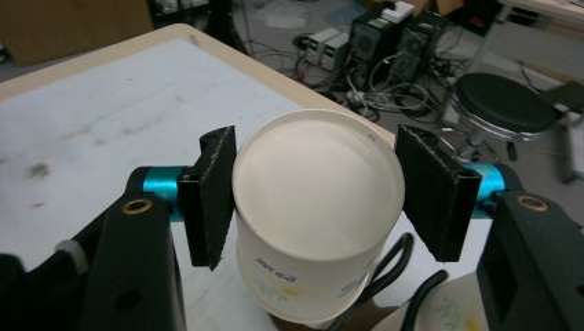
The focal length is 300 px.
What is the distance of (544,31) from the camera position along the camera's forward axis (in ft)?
4.59

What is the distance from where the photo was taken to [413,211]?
94 mm

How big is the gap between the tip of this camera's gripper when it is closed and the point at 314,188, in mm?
19

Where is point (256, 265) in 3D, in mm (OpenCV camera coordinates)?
(-12, 34, 101)

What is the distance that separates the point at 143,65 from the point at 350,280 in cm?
57.2

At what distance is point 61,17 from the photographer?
1.51 m

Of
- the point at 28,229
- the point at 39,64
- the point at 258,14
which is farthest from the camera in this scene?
the point at 258,14

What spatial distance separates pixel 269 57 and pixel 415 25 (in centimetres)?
87.4

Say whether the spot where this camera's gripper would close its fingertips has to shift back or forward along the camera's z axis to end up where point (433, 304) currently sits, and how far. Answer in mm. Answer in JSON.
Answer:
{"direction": "forward", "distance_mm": 61}

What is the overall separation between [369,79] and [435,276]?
5.255 feet

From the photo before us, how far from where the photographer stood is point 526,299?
2.15 inches

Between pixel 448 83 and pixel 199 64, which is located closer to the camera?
pixel 199 64

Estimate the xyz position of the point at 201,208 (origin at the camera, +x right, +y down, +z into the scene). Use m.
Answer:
(-0.023, 0.011, 0.076)

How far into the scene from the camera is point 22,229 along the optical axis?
31.7 centimetres

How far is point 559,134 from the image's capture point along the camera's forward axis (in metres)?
1.64

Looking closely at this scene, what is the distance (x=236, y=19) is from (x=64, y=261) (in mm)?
2475

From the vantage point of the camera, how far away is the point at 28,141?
1.308ft

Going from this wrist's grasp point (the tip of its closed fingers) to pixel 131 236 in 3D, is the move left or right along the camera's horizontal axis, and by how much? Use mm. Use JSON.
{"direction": "left", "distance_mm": 41}

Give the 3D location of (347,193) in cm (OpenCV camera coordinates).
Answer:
(1.7, 0.9, 9.3)

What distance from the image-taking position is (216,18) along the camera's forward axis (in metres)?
1.42

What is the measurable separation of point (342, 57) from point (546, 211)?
1846 millimetres

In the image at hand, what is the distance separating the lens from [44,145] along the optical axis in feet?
1.30

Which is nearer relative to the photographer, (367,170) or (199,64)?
(367,170)

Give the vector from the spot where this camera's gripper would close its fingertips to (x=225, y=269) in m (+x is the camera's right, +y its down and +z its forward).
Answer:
(-0.077, 0.101, 0.196)

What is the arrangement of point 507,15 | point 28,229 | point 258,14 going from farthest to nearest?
point 258,14 → point 507,15 → point 28,229

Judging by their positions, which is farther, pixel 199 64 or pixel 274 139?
pixel 199 64

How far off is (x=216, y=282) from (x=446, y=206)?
0.27m
